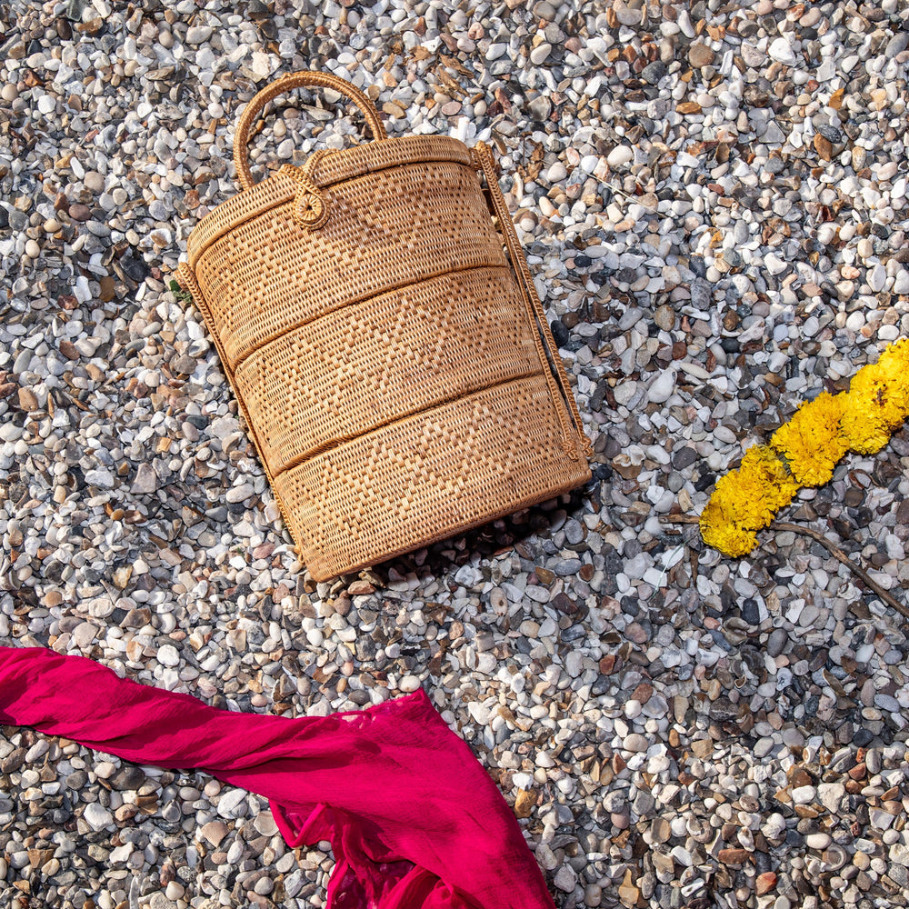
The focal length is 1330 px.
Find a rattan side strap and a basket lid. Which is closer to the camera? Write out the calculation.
Rattan side strap: pixel (536, 314), depth ~ 110.2 cm
Basket lid: pixel (324, 179), depth ~ 99.8 cm
Compare the depths: 99.8 < 110.2
Closer: basket lid
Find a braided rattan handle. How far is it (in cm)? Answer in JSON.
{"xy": [288, 86], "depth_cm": 109.2}
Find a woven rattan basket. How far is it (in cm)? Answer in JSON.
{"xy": [383, 341], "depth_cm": 100.5}
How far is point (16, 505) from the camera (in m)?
1.19
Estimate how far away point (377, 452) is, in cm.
101.4
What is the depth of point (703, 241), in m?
1.20
